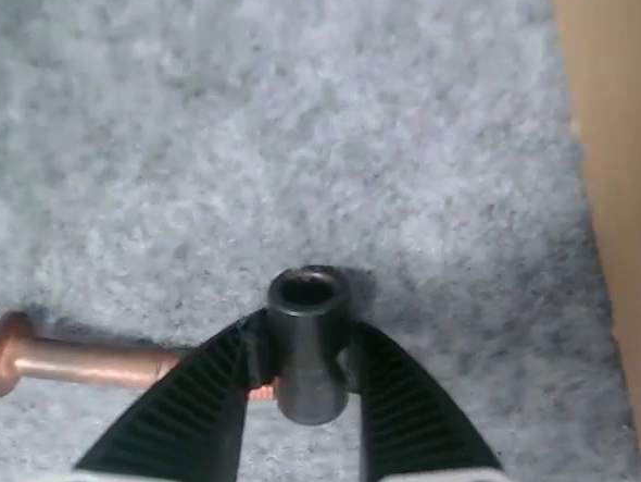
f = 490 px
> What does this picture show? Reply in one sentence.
A black gripper holds a dark, hollow metal cylinder above a mottled grey surface, with a copper-coloured bolt lying to the left and a tan edge along the right.
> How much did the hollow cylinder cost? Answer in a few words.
Can't tell from the photo.
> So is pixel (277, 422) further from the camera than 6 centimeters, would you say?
Yes.
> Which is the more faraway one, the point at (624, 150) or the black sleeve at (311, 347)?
The black sleeve.
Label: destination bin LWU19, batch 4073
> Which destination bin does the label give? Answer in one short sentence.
The destination bin is LWU19.
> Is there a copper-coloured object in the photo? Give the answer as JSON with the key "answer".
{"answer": "yes"}
